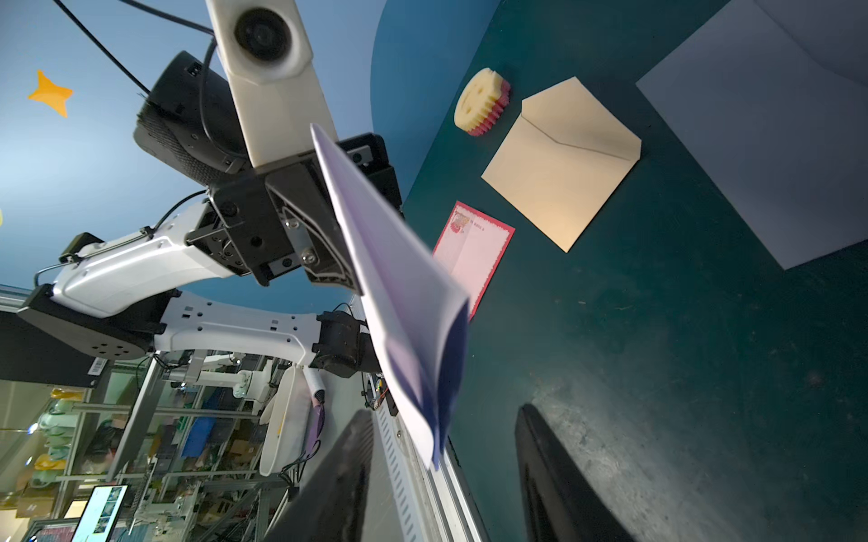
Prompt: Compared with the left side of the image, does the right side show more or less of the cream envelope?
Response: more

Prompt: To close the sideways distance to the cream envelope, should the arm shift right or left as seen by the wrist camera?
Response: right

